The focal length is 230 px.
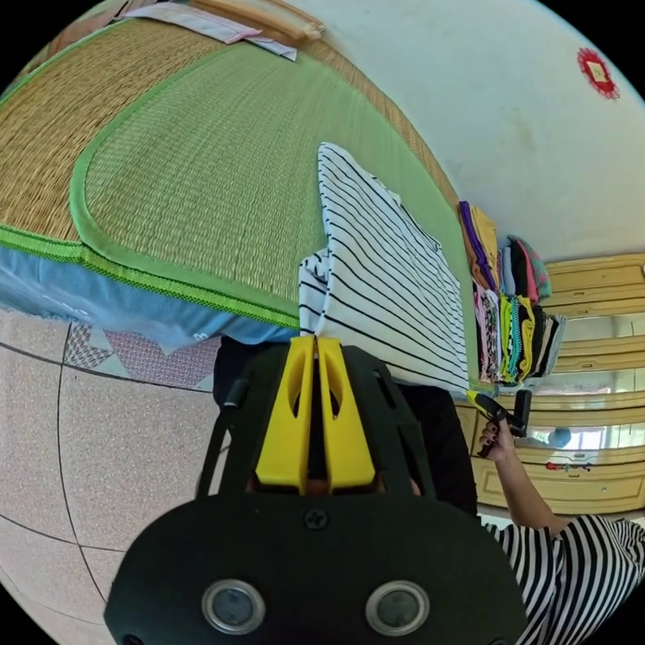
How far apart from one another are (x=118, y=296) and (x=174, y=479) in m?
1.09

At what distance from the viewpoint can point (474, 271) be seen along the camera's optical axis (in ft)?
4.37

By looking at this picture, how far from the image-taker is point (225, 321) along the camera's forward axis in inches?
12.36

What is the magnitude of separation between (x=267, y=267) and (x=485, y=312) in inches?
58.84

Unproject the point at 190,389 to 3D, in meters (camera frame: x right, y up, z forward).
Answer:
(-0.629, -0.304, 0.941)

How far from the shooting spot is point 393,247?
0.57 meters

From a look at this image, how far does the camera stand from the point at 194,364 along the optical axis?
3.169ft

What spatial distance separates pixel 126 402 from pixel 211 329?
0.87 m

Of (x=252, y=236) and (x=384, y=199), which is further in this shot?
(x=384, y=199)

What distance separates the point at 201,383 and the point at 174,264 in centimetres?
91.1

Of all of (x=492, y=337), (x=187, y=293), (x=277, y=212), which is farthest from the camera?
(x=492, y=337)

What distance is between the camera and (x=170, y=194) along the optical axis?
0.800ft

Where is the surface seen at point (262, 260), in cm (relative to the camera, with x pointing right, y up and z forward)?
(-8.8, 9.4, 32.6)

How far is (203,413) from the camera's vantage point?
3.165 feet

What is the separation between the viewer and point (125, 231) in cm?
20.0

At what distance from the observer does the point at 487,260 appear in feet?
4.08

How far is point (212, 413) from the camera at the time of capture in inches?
39.05

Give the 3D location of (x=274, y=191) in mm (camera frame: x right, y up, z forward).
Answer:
(-83, 236, 369)

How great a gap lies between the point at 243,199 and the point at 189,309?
0.19 metres

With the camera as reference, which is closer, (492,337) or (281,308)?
(281,308)

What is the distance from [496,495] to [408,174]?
308.4cm

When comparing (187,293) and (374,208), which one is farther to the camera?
(374,208)

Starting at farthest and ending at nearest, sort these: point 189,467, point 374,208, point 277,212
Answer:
point 189,467, point 374,208, point 277,212
